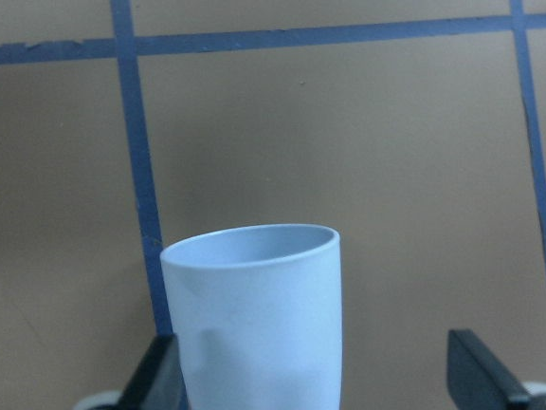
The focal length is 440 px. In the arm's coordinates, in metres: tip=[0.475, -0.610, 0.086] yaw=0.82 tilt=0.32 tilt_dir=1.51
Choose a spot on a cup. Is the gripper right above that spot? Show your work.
Cup: pixel (253, 291)
Spot straight below the gripper: (300, 334)
Error right in the picture: about -0.019 m
Error up in the picture: about 0.018 m
Picture right, in the arm's axes = (cos(yaw), sin(yaw)) = (cos(0.82), sin(0.82)) = (0.682, 0.731)
Picture up, in the arm's axes = (-sin(yaw), cos(yaw)) = (-0.731, 0.682)
Move = error right * picture right + error up * picture up = -0.019 * (0.682, 0.731) + 0.018 * (-0.731, 0.682) = (-0.026, -0.002) m
Goal = tip + move = (0.475, -0.610) + (-0.026, -0.002) = (0.449, -0.612) m
Length of the move = sqrt((-0.026)^2 + (-0.002)^2) = 0.026 m
Lined up (within 0.02 m)? 0.026 >= 0.02, so no
